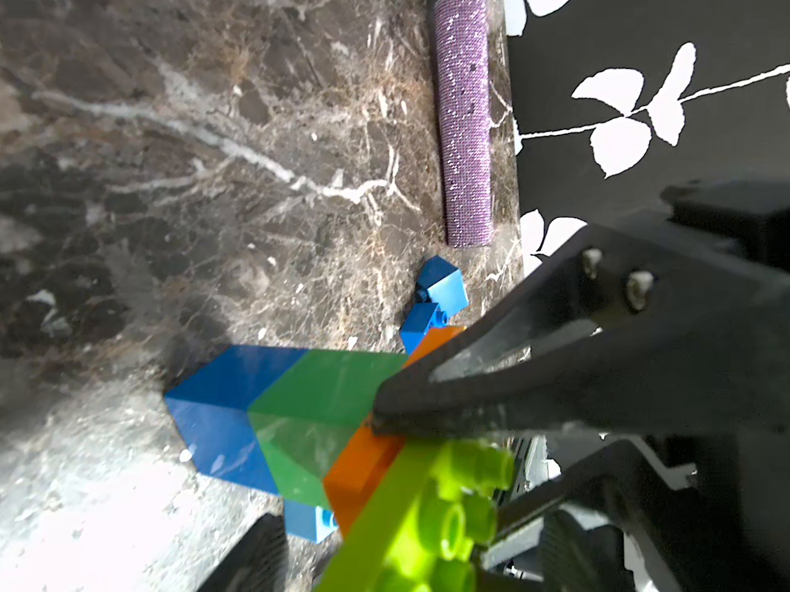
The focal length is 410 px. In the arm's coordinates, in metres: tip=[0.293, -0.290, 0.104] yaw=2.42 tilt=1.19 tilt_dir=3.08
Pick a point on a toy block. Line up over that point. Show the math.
Toy block: pixel (319, 395)
Where the gripper would land: (408, 527)
Error right in the image ≈ 0.005 m, after correcting for the viewing angle (in raw pixels, the point is left of the landing spot)
Error up in the image ≈ 0.026 m
Image right, in the arm's axes = (cos(yaw), sin(yaw)) = (cos(2.42), sin(2.42)) = (-0.751, 0.661)
Image up, in the arm's axes = (-sin(yaw), cos(yaw)) = (-0.661, -0.751)
Move = error right · image right + error up · image up = 0.005 · (-0.751, 0.661) + 0.026 · (-0.661, -0.751) = (-0.021, -0.016) m
Target = tip + move = (0.293, -0.290) + (-0.021, -0.016) = (0.272, -0.306) m
Distance to move = √((-0.021)² + (-0.016)²) = 0.026 m
Already lined up (within 0.02 m)? 0.026 ≥ 0.02, so no
